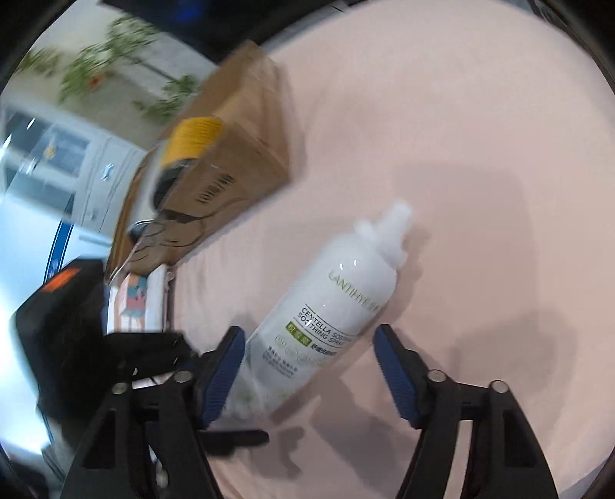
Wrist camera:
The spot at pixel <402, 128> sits 17 cm from the camera.
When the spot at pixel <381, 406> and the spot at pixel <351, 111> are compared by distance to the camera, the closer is the spot at pixel <381, 406>.
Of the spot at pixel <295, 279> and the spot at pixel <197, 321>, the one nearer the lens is the spot at pixel <295, 279>.
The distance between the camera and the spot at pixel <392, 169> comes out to 17 cm.
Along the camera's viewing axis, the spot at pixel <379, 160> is 18 cm out.
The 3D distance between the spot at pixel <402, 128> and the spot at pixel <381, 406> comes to 22 cm.
